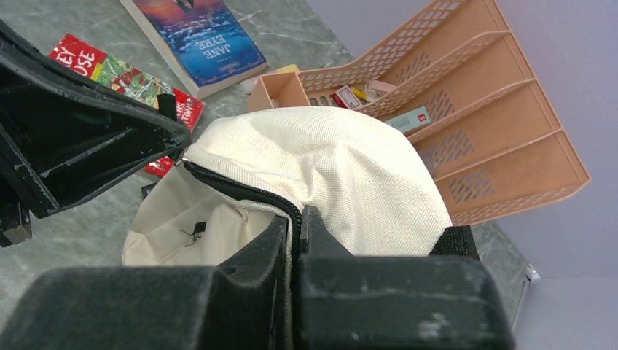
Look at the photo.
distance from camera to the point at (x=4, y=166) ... 13 cm
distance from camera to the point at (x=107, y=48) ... 47 cm
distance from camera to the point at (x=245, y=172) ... 17 cm
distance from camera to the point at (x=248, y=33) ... 59 cm
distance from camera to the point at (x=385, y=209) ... 16 cm
